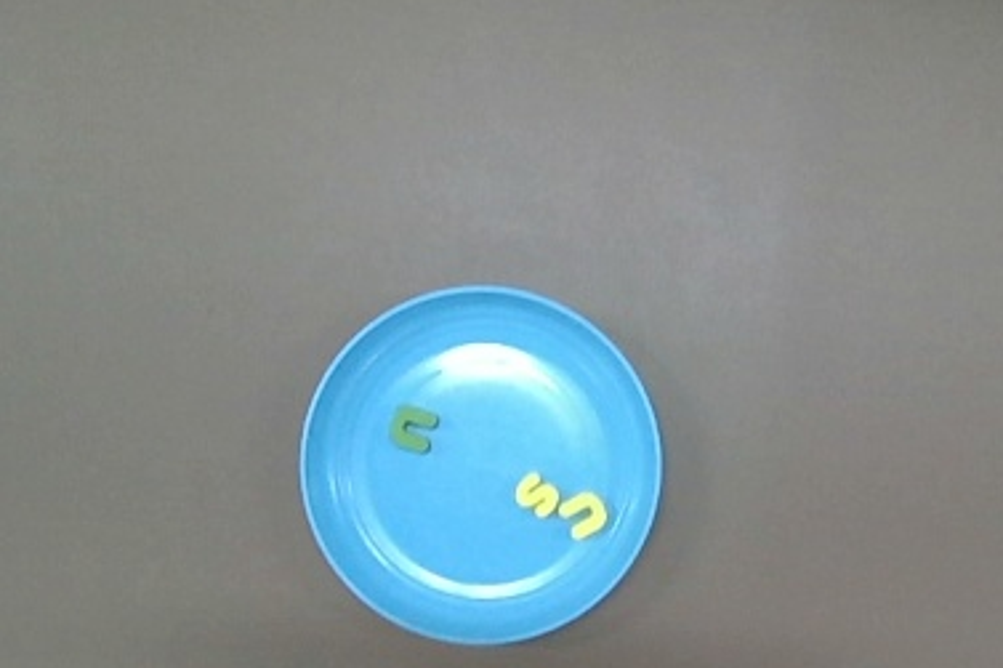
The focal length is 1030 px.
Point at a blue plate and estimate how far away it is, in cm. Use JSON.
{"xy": [448, 568], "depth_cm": 58.5}
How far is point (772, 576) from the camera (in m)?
0.60
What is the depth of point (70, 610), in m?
0.58
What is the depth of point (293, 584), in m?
0.59
